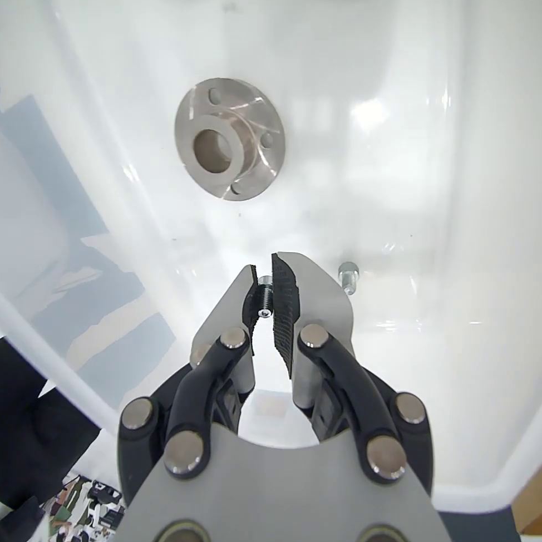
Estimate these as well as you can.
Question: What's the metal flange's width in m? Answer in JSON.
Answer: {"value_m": 0.049}

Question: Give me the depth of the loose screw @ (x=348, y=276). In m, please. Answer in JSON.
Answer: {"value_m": 0.157}

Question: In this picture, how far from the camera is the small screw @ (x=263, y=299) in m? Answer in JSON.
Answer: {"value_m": 0.120}

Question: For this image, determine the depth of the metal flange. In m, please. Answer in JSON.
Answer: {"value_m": 0.111}

